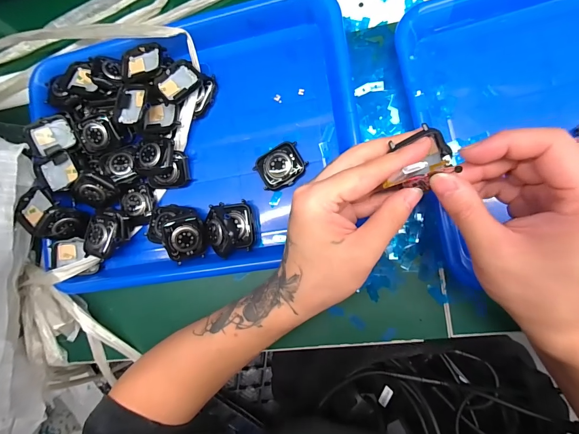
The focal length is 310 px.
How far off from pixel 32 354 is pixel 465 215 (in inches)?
17.52

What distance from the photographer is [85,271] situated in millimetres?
332

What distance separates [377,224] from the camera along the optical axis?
0.676 ft

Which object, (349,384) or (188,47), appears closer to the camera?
(188,47)

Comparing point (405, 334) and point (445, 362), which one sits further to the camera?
point (445, 362)

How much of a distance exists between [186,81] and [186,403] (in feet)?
0.980

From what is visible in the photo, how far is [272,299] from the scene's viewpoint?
226 millimetres

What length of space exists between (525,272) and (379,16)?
26.2cm

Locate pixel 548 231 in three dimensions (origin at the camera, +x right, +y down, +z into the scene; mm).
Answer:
(143, 8, 173)

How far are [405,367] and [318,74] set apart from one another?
0.332 metres

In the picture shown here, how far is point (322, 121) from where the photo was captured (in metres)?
0.307

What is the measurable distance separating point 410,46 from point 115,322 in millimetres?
398

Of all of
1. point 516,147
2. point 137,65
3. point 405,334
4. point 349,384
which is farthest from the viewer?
point 349,384

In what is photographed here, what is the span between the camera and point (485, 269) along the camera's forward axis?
193 mm

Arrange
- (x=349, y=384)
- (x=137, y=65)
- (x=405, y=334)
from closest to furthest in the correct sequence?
(x=405, y=334) < (x=137, y=65) < (x=349, y=384)

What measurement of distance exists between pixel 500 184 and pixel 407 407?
269 millimetres

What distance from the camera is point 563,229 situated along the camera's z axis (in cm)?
16.8

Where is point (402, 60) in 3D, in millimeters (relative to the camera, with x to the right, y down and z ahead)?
(99, -136, 273)

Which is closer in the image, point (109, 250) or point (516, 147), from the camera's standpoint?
point (516, 147)

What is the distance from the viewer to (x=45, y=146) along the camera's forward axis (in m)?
0.327

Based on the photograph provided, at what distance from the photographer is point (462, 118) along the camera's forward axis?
0.284 meters

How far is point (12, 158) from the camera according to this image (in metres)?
0.285

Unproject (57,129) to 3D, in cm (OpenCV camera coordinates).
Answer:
(-24.5, -9.2, 33.1)
